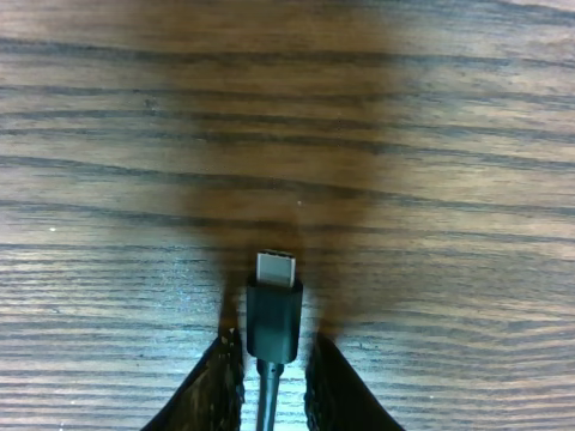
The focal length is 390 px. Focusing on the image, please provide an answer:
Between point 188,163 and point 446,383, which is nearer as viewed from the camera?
point 188,163

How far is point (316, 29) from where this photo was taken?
0.219ft

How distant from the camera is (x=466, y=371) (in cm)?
10.0

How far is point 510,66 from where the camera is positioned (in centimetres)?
6.9

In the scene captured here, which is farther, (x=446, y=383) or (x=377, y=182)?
(x=446, y=383)

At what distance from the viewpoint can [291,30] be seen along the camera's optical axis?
0.07 meters

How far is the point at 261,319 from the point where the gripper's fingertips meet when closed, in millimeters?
16

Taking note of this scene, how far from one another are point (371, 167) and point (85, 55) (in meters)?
0.06

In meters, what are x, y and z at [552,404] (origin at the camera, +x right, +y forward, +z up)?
(0.072, 0.105, -0.051)

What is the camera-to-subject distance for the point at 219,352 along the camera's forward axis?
81mm

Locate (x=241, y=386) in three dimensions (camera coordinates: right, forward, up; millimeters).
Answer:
(-11, 94, -41)

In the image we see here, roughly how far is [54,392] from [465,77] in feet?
0.40

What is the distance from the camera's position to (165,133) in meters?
0.07

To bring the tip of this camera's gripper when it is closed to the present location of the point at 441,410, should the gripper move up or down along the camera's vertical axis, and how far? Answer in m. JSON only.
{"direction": "down", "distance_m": 0.019}

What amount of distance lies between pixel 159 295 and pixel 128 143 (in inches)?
1.40

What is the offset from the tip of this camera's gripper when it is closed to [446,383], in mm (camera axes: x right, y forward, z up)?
(43, 7, -10)

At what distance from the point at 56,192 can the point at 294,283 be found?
5.3 centimetres

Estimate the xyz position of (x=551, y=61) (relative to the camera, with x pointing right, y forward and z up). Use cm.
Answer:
(4.7, 6.9, 2.8)

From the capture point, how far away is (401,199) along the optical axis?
80 mm

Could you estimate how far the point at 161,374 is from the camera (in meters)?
0.10

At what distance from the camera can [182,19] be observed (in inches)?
2.59

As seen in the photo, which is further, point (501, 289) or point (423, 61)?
point (501, 289)

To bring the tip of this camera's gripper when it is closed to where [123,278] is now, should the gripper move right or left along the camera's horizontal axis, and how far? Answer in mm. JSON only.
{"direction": "left", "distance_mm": 36}

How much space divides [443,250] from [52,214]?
0.08m

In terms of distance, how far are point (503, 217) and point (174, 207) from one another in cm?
6.9
